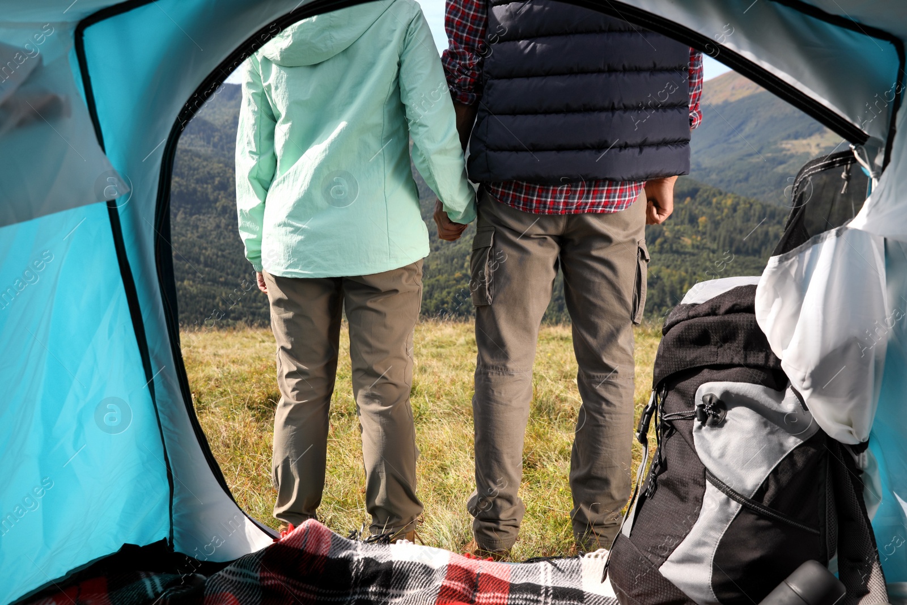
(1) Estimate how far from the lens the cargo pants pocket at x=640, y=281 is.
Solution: about 2.22 m
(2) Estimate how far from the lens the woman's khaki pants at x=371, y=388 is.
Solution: about 2.23 m
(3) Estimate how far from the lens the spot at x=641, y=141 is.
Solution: about 2.09 m
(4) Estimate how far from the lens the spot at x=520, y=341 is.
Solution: about 2.22 m
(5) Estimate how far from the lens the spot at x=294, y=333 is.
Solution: about 2.22 m
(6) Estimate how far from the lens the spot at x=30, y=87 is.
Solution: about 1.74 m
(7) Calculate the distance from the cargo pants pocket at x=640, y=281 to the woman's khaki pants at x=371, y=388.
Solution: about 0.78 m
